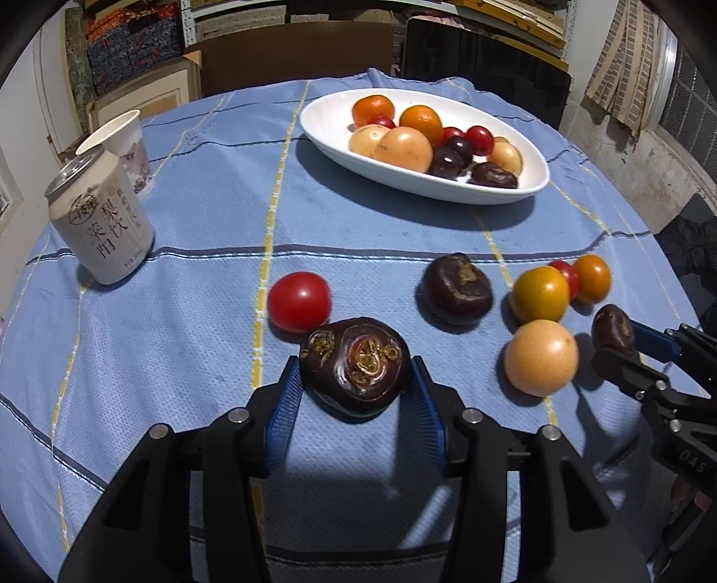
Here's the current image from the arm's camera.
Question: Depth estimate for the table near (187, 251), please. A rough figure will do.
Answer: about 7 in

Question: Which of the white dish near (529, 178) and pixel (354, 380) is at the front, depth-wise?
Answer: pixel (354, 380)

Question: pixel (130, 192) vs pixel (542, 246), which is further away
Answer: pixel (542, 246)

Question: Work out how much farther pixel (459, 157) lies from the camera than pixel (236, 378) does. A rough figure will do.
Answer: about 3 in

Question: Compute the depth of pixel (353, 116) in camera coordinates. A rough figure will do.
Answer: about 10 in

